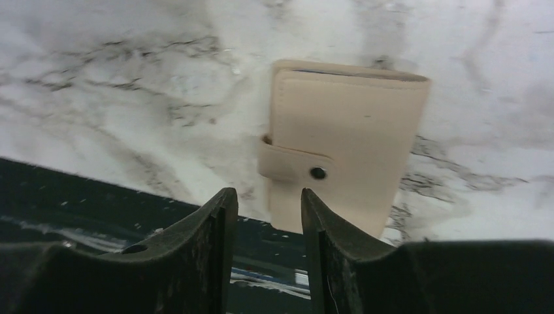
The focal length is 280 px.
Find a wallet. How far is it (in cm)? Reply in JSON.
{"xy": [335, 143], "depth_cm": 14.9}
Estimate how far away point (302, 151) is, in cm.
15.5
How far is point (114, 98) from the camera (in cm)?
17.0
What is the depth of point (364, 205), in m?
0.17
